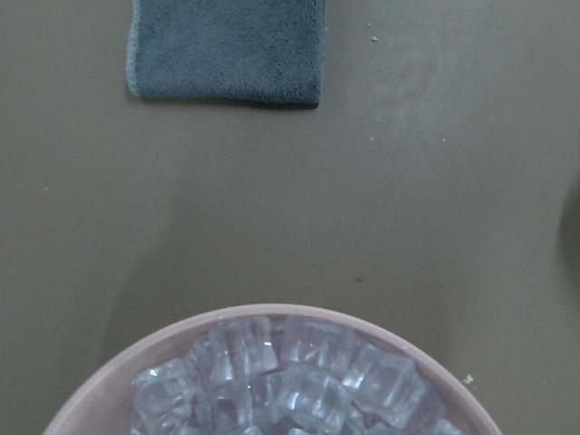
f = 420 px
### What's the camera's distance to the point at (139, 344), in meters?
Depth: 0.165 meters.

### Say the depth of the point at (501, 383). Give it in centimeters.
Roughly 25.4 centimeters.

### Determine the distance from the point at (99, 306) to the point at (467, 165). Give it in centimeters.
24.9 centimeters or so.

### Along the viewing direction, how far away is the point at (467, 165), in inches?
The depth is 10.7 inches.

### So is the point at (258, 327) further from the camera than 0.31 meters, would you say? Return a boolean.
false

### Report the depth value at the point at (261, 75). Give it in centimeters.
The depth is 26.6 centimeters.

